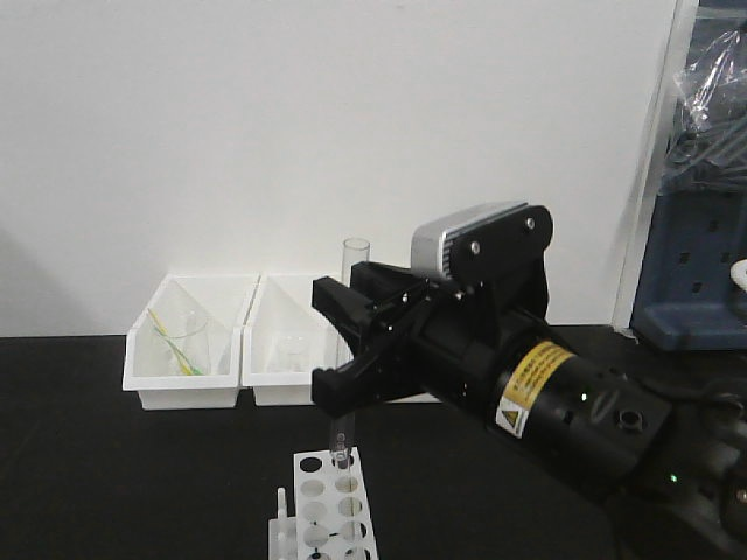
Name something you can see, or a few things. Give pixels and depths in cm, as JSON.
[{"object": "blue-grey pegboard drying rack", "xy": [686, 300], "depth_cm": 99.4}, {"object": "glass beaker with yellow rod", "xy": [187, 334], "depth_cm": 98.5}, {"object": "small glass beaker", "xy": [293, 350], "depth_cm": 94.4}, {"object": "plastic bag of pegs", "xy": [707, 135], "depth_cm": 81.7}]
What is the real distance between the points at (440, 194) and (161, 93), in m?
0.45
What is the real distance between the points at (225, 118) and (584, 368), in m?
0.74
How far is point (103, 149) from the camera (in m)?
0.89
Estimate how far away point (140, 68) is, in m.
0.84
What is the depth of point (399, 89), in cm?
86.0
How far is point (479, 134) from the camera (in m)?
0.89
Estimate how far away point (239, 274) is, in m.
0.96
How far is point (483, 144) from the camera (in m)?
0.90
